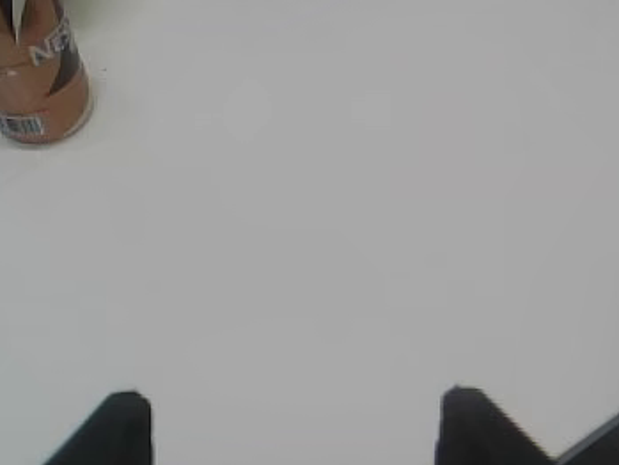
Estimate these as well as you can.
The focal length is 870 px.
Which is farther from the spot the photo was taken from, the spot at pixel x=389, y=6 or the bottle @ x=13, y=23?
spot at pixel x=389, y=6
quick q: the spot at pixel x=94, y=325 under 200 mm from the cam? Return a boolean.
false
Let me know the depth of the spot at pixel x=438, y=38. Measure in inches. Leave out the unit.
20.9
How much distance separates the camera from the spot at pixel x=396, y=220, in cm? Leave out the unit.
44.9
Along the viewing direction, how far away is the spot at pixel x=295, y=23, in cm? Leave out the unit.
54.6
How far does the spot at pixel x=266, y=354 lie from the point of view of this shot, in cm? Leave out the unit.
40.4
